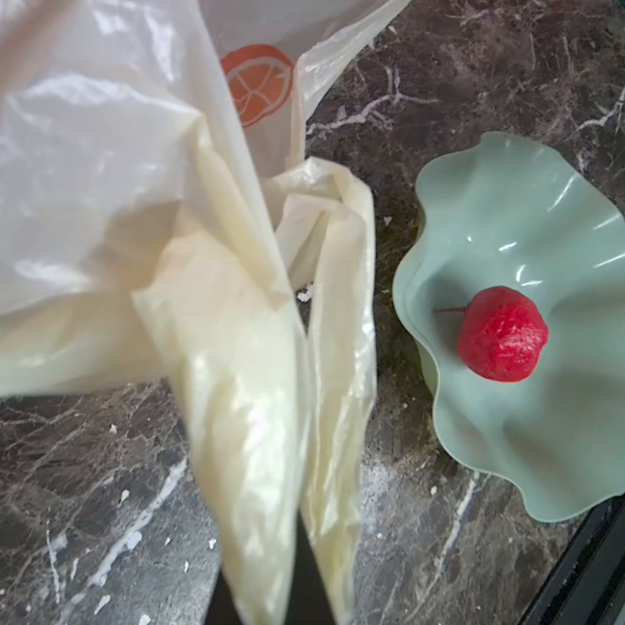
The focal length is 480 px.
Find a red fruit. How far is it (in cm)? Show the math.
Position in the image: (505, 333)
Endpoints: (483, 377), (520, 293)
Apparent size = sqrt((520 - 483)**2 + (377 - 293)**2) = 92 px
Physical size ~ 5.5 cm
Depth = focal length * physical size / apparent size = 480 * 5.5 / 92 = 28.7 cm
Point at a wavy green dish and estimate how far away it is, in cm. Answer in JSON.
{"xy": [524, 227], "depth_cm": 36.8}
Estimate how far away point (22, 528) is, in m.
0.225
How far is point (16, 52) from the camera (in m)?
0.056
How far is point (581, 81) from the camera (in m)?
0.494
